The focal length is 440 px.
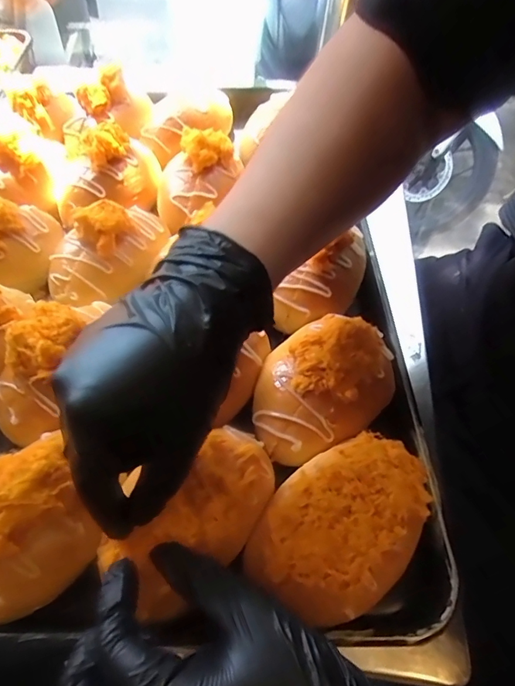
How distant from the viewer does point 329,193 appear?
0.880 ft

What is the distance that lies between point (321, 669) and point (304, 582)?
0.05 metres

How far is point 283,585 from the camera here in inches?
8.70

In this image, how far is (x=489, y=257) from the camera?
0.46 m

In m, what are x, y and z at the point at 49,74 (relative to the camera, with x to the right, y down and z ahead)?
(-0.312, -0.395, 0.677)

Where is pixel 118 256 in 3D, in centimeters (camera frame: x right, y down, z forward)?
(-11.6, -7.0, 36.5)

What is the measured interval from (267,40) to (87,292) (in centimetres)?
216.1

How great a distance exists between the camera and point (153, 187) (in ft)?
1.47

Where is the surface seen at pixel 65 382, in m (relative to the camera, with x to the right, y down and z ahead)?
(-0.088, 0.018, 0.191)

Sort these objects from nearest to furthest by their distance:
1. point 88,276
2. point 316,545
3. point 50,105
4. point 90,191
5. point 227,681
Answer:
point 227,681, point 316,545, point 88,276, point 90,191, point 50,105

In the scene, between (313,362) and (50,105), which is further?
(50,105)

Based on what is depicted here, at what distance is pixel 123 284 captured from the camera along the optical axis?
0.36 m

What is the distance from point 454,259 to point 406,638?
0.38 meters

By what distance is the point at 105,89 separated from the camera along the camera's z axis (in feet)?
1.62

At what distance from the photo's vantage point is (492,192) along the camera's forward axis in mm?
2335

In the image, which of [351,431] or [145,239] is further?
[145,239]

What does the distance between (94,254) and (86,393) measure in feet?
0.69

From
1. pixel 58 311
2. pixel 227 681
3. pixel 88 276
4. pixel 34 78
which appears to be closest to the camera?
pixel 227 681

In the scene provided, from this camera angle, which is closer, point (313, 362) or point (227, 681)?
point (227, 681)

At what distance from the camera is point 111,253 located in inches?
14.10

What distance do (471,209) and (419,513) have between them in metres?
2.04

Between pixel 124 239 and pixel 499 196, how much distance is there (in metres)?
2.45

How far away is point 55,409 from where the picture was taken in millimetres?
280
